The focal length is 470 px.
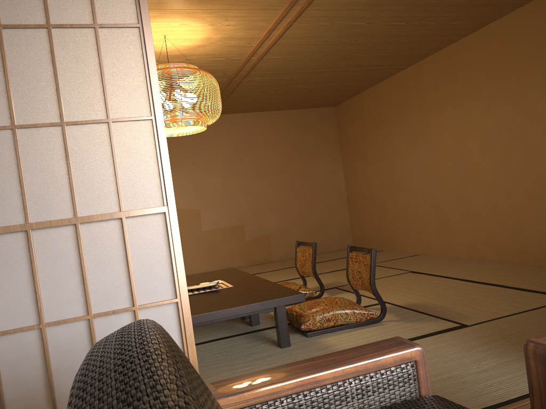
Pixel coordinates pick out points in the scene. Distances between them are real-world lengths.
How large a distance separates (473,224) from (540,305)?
2.22m

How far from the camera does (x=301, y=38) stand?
4.53m

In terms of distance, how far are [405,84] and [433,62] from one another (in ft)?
2.02

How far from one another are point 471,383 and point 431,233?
4.17 meters

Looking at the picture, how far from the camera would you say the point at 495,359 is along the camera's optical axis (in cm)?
249

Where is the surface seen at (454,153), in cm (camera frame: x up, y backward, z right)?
(72, -560, 215)

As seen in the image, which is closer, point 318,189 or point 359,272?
point 359,272

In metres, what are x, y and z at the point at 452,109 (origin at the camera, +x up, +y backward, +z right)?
(1.22, -5.53, 2.10)

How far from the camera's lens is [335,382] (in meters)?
1.23

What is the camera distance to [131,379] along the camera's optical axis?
63 centimetres

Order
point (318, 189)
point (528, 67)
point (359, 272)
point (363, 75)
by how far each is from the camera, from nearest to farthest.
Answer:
1. point (359, 272)
2. point (528, 67)
3. point (363, 75)
4. point (318, 189)

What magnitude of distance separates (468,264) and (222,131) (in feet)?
14.0

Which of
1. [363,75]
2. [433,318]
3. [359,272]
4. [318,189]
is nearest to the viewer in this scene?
[433,318]

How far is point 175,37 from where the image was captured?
4065 millimetres

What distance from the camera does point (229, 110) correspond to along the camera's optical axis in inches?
291

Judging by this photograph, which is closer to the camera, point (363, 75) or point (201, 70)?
point (201, 70)

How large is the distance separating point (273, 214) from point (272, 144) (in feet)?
3.83

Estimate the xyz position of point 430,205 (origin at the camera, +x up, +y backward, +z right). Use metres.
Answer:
(0.11, -6.15, 2.05)

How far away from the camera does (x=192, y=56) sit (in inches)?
183

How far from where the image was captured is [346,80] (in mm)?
6469

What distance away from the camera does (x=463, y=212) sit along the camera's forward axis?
18.4 ft

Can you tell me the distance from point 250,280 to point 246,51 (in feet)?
7.55
